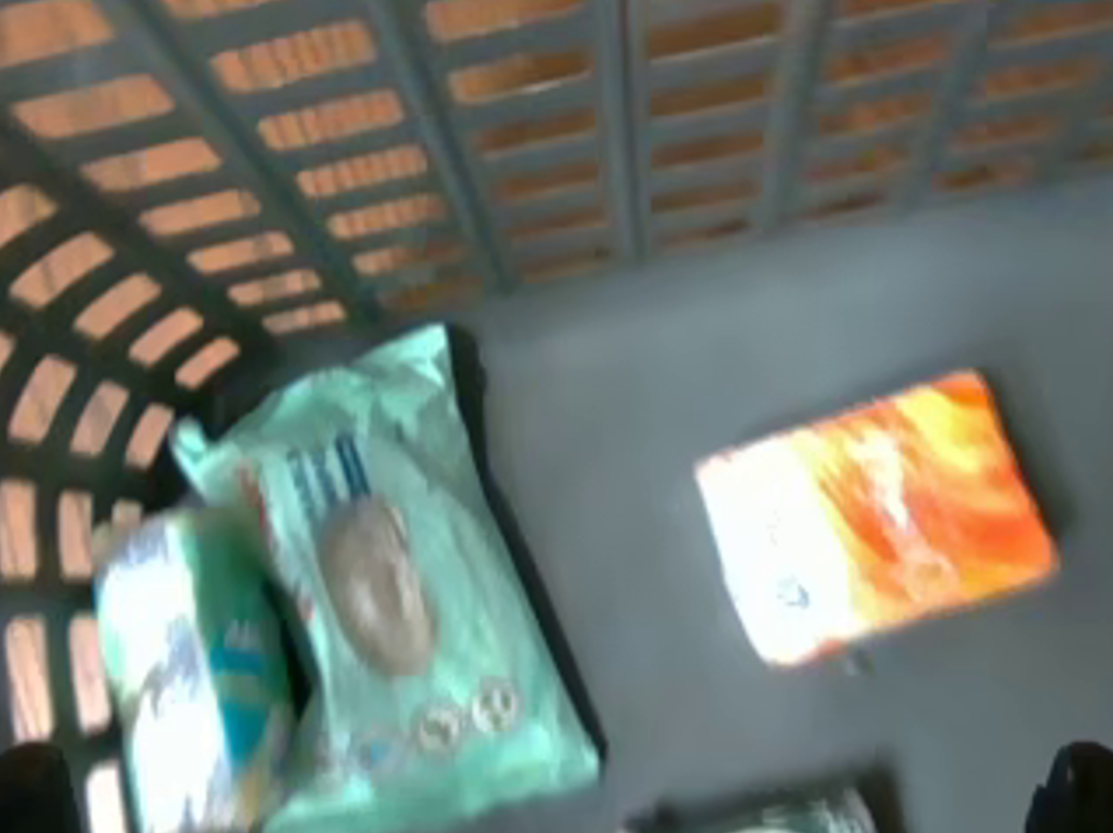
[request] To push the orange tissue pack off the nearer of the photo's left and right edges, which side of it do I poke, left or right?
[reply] left
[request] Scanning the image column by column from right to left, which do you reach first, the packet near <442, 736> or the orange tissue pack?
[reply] the orange tissue pack
